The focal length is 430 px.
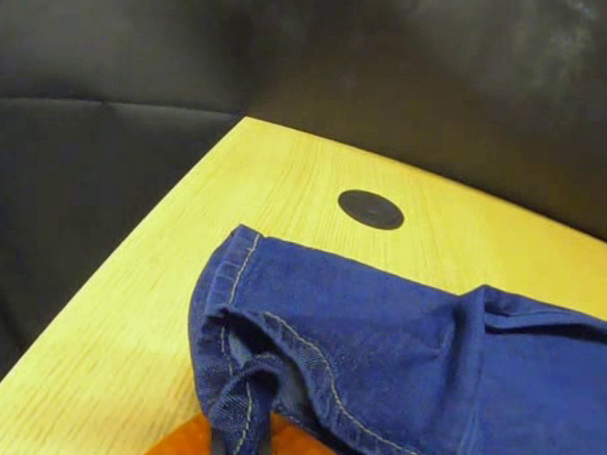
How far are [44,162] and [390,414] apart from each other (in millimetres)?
406

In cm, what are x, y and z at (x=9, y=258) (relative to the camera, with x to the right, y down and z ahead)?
(-34.5, 3.9, 41.6)

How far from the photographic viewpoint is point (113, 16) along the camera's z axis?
0.320 metres

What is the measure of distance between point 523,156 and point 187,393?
40.3cm

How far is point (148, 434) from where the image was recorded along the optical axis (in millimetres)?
127

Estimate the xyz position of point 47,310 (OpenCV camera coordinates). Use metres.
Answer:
(-0.320, 0.118, 0.456)

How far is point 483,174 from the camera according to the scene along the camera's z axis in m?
0.420

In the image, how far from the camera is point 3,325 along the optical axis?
455mm

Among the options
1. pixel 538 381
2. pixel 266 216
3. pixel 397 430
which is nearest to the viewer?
pixel 397 430

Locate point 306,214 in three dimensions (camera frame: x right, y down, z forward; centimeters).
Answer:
(0.3, -1.0, 30.4)

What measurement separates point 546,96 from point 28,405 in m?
0.465

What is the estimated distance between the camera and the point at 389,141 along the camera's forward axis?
0.421 m

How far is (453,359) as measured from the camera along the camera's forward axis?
0.602ft

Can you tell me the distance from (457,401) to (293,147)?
0.301 meters

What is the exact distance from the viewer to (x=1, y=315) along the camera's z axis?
1.476ft

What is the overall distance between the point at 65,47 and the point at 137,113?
10.7cm

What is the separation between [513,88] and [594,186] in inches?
6.44

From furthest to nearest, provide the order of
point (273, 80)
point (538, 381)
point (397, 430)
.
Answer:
point (273, 80)
point (538, 381)
point (397, 430)

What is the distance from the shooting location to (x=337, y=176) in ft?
1.210

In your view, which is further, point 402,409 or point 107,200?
point 107,200

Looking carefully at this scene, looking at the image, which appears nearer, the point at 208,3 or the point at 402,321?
the point at 402,321

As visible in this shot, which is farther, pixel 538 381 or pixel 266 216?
pixel 266 216

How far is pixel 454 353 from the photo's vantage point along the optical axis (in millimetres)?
188
